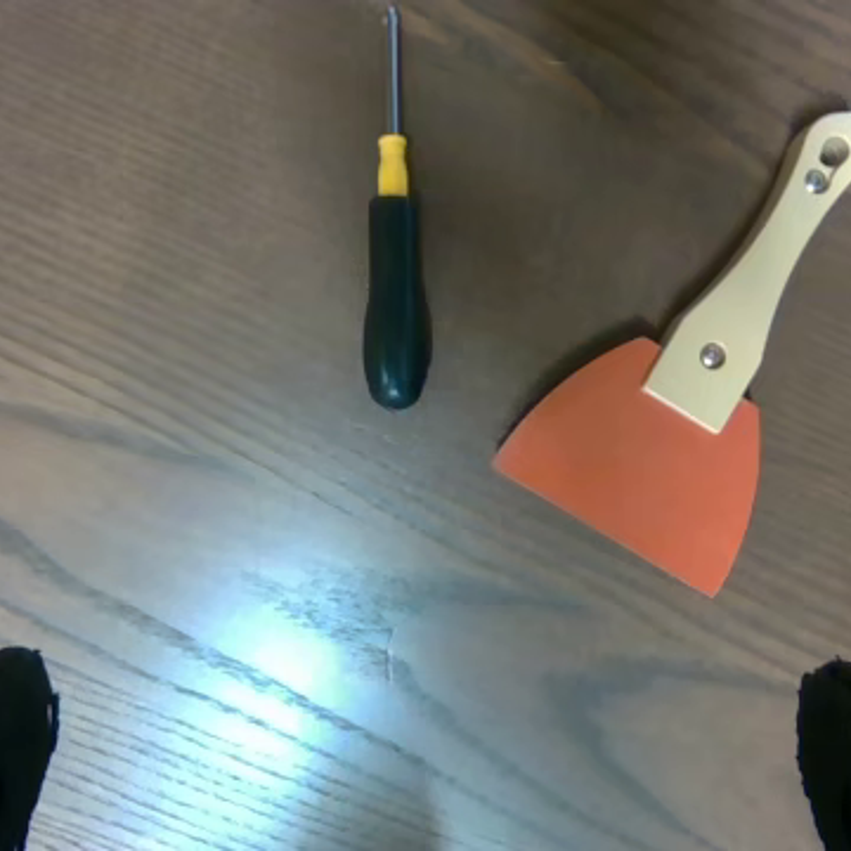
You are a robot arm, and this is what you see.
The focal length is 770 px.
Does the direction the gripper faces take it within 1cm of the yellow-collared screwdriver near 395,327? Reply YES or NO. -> NO
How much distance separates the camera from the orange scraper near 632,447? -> 28.2cm
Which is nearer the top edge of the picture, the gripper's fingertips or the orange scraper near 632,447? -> the orange scraper near 632,447
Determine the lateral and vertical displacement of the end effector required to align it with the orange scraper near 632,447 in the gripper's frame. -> right 7.4cm, down 5.9cm
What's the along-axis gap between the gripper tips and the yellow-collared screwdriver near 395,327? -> 19.1cm
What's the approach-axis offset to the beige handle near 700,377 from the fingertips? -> 19.0cm
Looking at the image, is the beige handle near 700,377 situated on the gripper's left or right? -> right
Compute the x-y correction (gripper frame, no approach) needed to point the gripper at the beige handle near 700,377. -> right 9.9cm, down 3.5cm
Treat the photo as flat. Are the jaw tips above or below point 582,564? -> below
